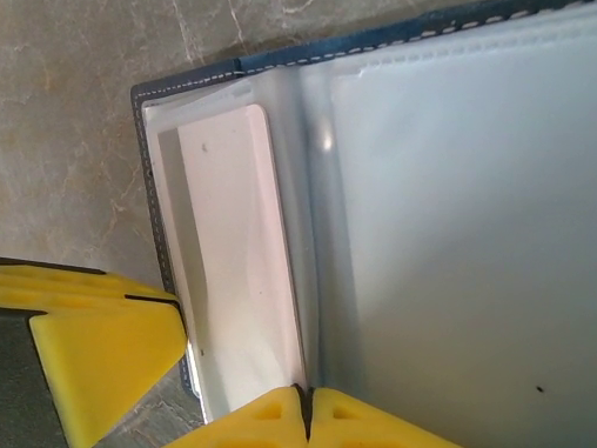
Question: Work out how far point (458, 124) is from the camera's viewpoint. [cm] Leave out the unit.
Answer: 6.8

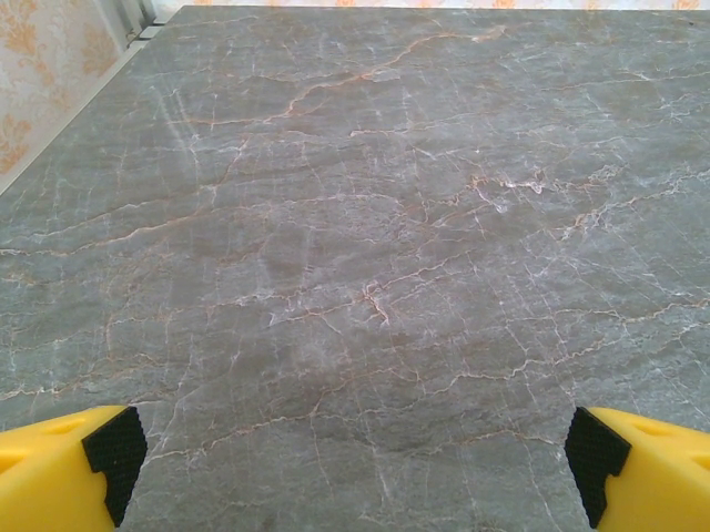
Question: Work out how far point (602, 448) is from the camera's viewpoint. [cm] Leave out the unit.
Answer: 8.2

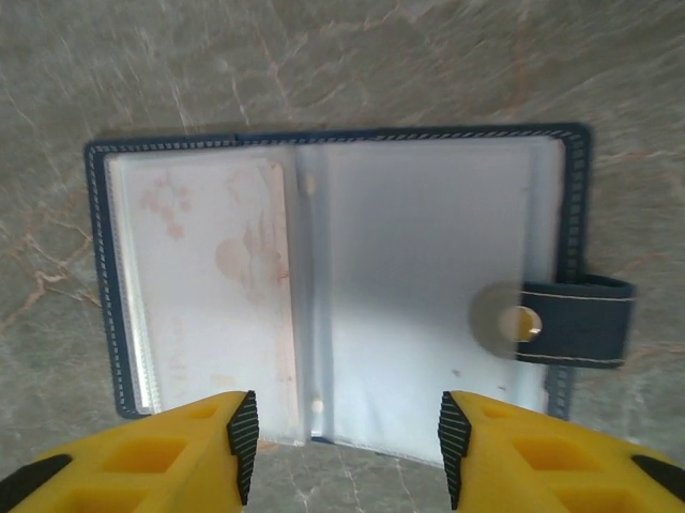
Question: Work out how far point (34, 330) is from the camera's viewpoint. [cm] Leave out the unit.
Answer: 16.9

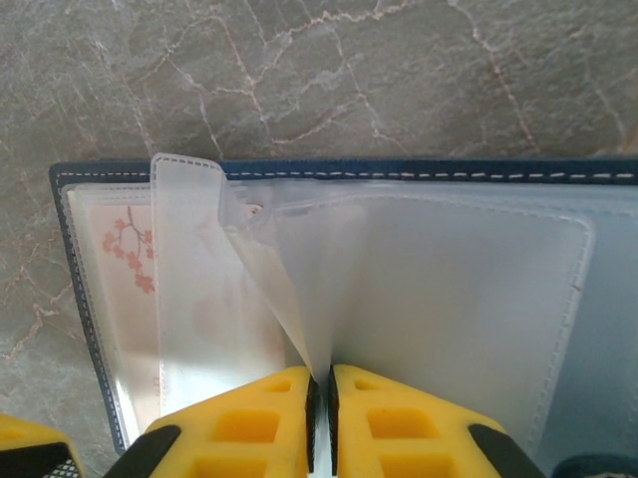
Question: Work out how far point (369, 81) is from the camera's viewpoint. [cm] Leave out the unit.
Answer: 7.5

